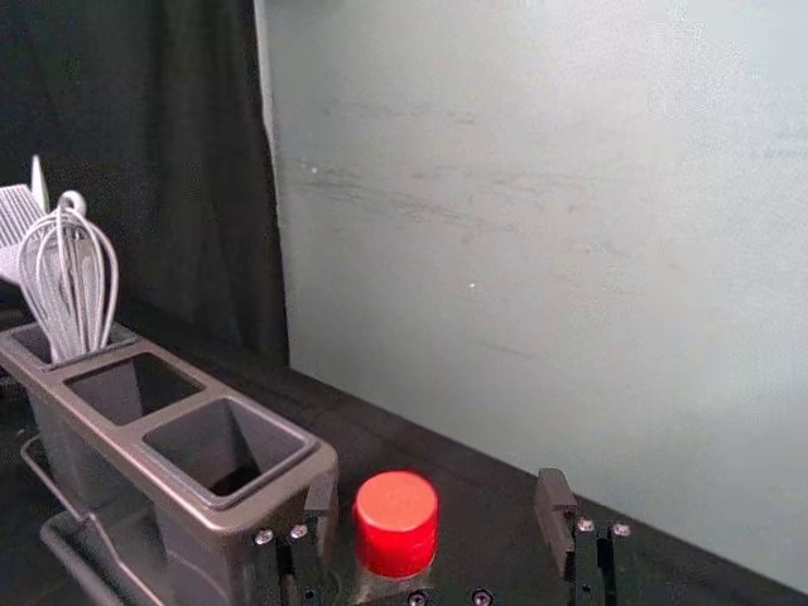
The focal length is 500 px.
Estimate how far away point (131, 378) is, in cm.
28.0
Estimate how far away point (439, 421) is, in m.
0.890
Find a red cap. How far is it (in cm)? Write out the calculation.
Position in the image: (398, 523)
Opposite edges: (356, 524), (438, 524)
Apparent size = 438 - 356 = 82 px
Actual size: about 2.9 cm
Distance from the camera = focal length * actual size / apparent size = 500 * 2.9 / 82 = 17.7 cm
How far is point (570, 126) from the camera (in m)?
0.614
